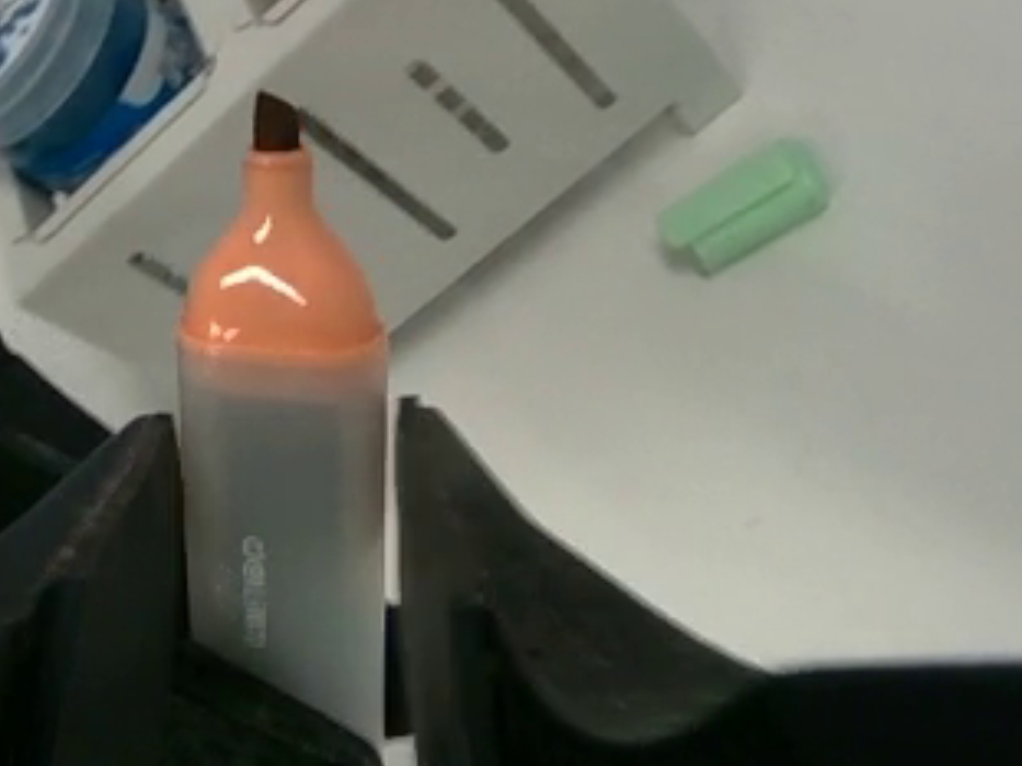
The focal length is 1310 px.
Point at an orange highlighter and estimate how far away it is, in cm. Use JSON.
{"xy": [284, 346], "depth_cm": 13.9}
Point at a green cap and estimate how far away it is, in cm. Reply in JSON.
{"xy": [773, 189], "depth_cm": 36.0}
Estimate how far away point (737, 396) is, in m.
0.357
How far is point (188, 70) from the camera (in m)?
0.372
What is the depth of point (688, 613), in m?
0.339
